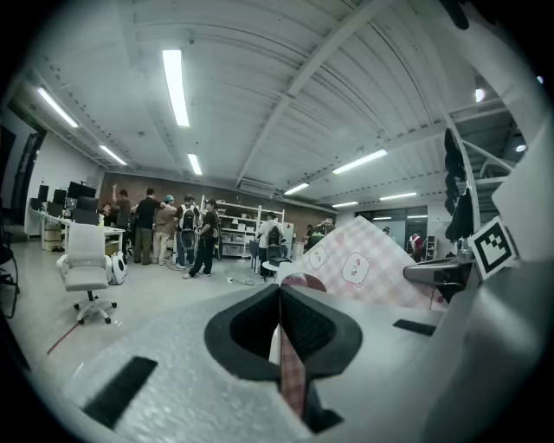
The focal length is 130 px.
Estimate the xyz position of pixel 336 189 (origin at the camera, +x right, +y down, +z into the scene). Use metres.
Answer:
(2.229, -1.153, 4.579)

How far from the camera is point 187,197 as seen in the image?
2773 mm

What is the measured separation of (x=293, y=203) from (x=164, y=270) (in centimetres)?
480.6

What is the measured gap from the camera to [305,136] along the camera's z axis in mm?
2209

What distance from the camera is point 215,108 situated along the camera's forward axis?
1.61m

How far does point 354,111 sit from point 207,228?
322.1 cm

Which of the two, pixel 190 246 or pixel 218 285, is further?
pixel 190 246

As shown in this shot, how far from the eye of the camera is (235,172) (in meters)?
4.00

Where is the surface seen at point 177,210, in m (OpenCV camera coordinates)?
(-2.274, -0.230, 2.573)

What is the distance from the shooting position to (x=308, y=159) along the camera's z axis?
3003mm

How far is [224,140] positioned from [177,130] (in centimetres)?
104.4

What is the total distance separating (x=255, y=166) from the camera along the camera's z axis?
141.19 inches

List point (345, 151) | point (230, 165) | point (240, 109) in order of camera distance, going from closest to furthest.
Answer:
point (240, 109) < point (345, 151) < point (230, 165)

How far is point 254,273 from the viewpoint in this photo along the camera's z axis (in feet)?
10.22

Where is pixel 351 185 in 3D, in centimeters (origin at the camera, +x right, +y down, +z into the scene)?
(256.9, -120.2, 403.8)

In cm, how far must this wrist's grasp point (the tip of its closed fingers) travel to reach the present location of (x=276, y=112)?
214.9

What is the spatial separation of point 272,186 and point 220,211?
207.4 centimetres

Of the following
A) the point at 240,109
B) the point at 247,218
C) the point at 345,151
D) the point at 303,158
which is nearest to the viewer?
the point at 240,109

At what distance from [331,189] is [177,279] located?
527.8 centimetres

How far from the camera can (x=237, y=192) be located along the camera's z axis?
4.68m

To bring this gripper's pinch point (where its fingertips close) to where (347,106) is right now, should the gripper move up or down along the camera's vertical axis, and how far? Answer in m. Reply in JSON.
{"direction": "up", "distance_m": 1.706}

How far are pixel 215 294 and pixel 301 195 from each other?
4.92m

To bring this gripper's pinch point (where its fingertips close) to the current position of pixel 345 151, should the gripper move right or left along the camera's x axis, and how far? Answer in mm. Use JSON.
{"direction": "right", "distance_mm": 1480}

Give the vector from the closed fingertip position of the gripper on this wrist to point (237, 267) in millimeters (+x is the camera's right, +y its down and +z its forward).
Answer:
(-1080, 1246, 3302)

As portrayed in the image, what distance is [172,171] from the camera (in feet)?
11.85

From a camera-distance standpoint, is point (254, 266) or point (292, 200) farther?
point (292, 200)

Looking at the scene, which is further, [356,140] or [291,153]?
[291,153]
